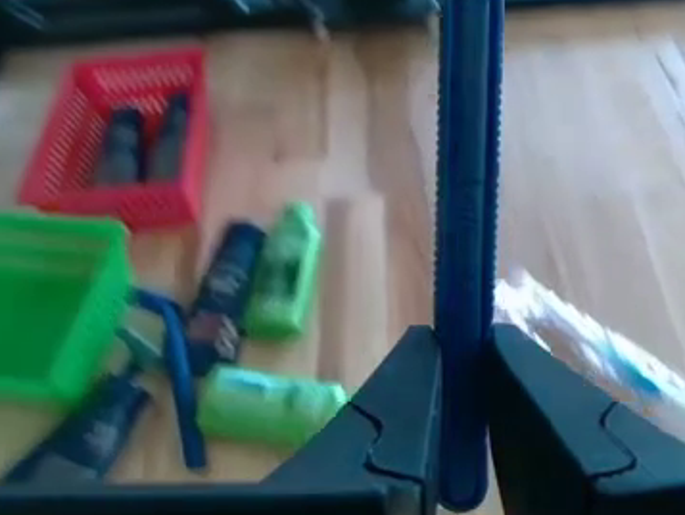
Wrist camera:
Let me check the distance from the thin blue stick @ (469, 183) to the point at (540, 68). Just about 48.0 cm.
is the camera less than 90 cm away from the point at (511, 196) yes
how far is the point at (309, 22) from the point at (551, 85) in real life Best guess: 23.4 cm.
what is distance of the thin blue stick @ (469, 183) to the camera Looks like 9.6 cm.
